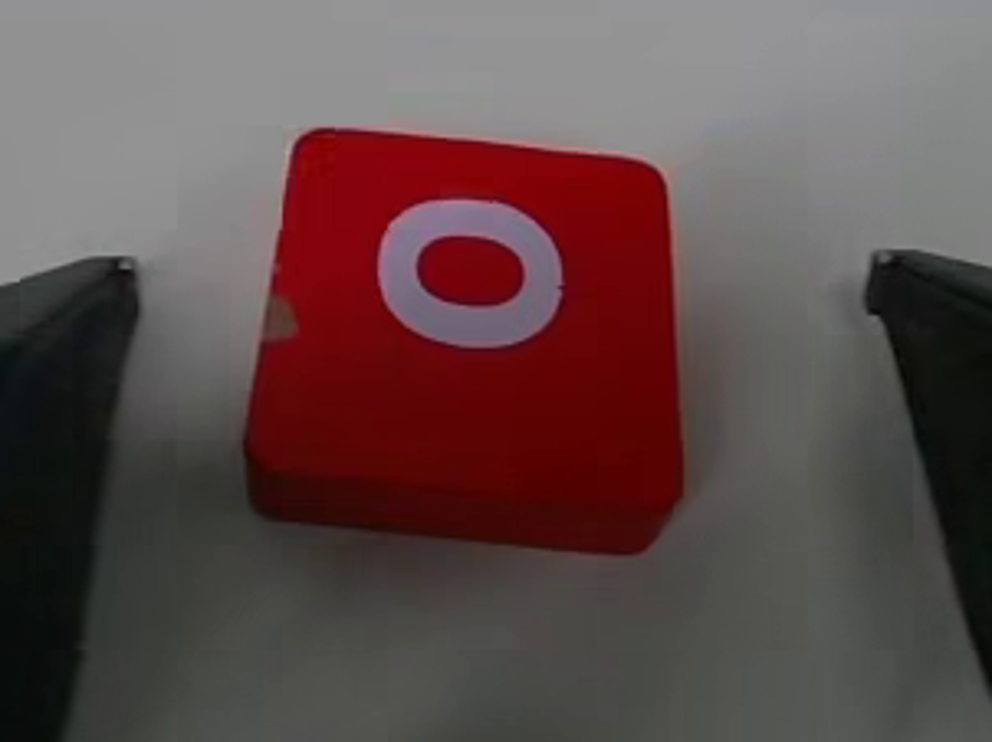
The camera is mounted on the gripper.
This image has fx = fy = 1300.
> the red block at (471, 343), width
Reply in plain English.
Roughly 30 mm.
> So how far away from us is the red block at (471, 343) in this picture? Reply in plain English.
About 93 mm from the camera.
